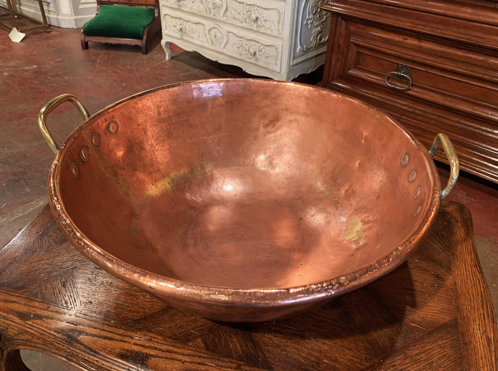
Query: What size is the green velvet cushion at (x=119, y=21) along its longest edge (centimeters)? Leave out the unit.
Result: 38
